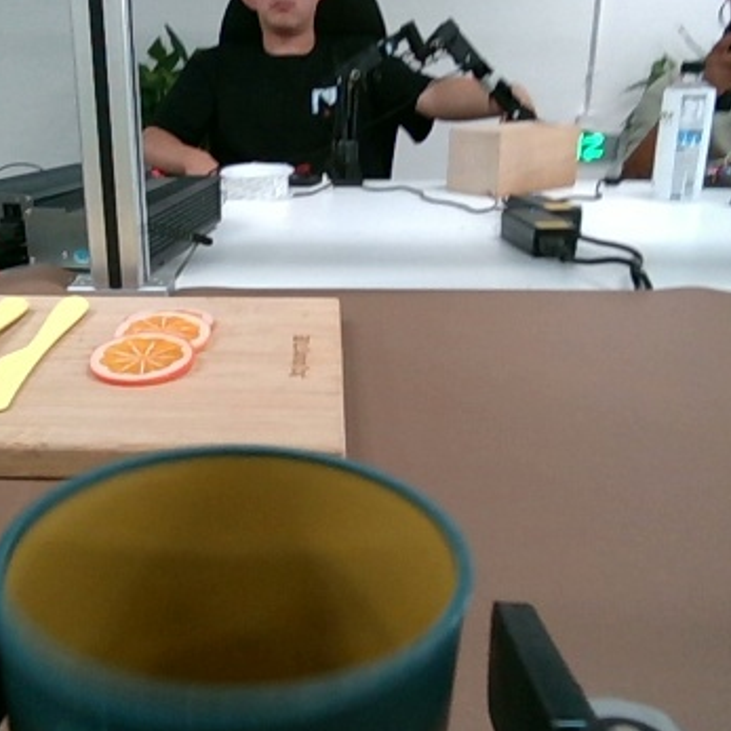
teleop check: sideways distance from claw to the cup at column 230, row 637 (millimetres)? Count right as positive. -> -4
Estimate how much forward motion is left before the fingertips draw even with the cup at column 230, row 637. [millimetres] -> 7
